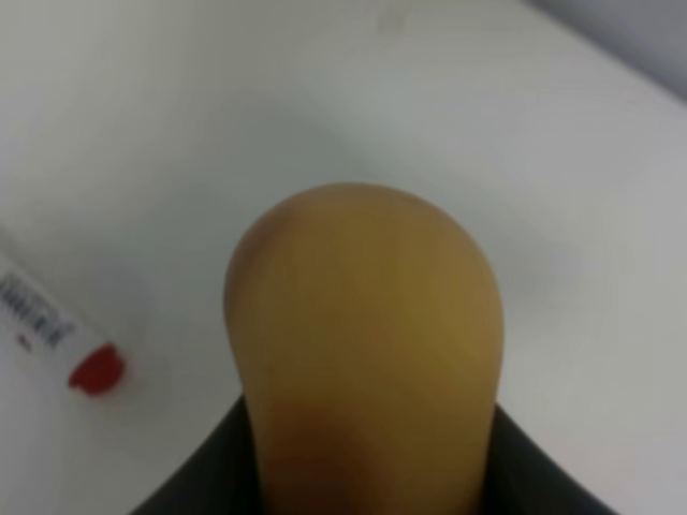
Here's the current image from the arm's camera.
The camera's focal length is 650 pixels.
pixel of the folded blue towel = Not visible
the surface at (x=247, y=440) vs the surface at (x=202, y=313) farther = The surface at (x=202, y=313)
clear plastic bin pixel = Not in frame
